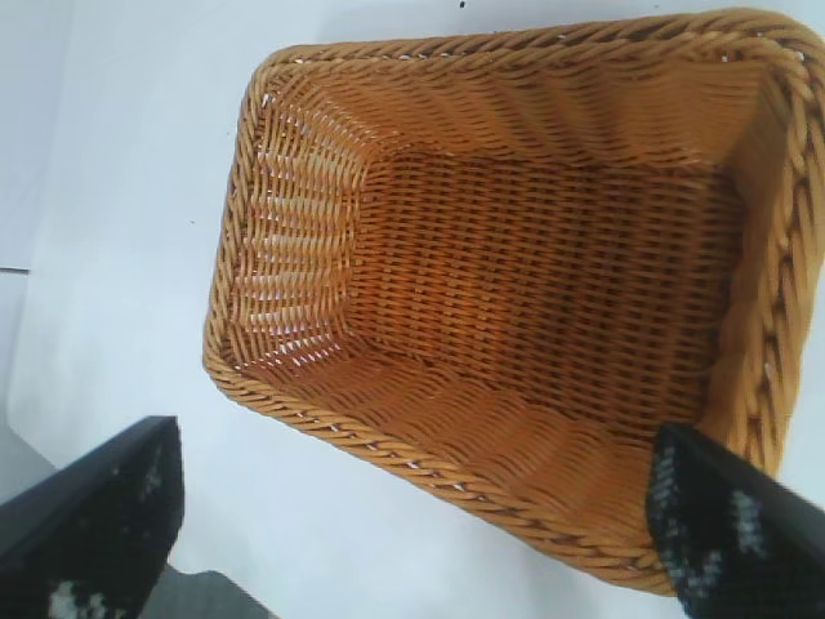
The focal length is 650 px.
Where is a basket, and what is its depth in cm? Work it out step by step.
Pixel: (516, 45)
Edge pixels: (513, 32), (513, 535)
Span in the image = 535 − 32 = 503 px
Real span ≈ 18.6 cm
Distance from the camera = focal length × real span ÷ span in the image = 650 × 18.6 ÷ 503 = 24.0 cm
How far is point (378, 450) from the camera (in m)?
0.273
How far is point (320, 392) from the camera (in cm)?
33.1
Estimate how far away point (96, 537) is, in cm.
8.9
